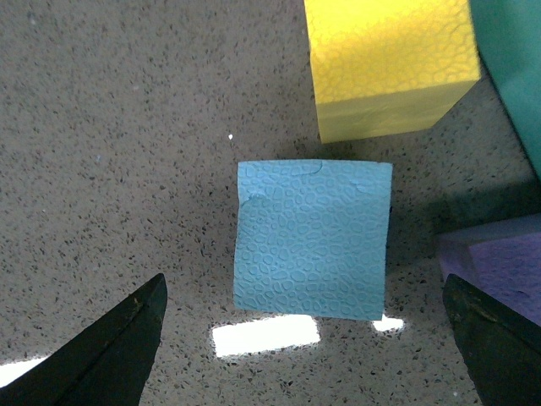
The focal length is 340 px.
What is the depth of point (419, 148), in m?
0.172
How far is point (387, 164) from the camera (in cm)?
11.8
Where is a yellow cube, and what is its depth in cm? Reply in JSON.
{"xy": [393, 63], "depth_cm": 11.5}
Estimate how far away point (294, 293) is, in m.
0.122
